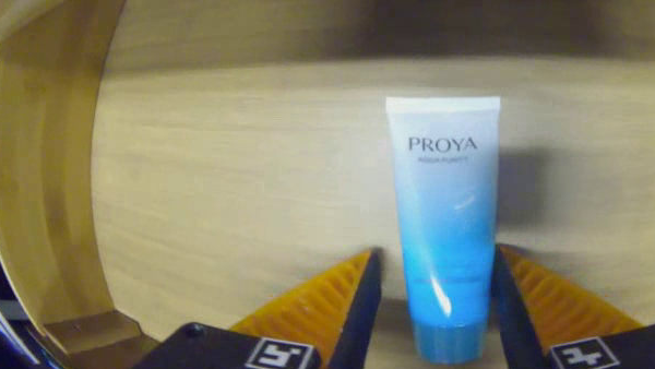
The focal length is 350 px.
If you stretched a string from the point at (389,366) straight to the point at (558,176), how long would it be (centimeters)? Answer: 15.4 cm
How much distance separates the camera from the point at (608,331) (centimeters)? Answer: 7.0 cm
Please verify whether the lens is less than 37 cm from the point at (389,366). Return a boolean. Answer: True
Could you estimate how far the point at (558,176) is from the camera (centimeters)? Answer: 13.0 cm
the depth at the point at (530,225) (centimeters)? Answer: 13.9 cm
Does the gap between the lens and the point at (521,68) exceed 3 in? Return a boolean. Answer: True
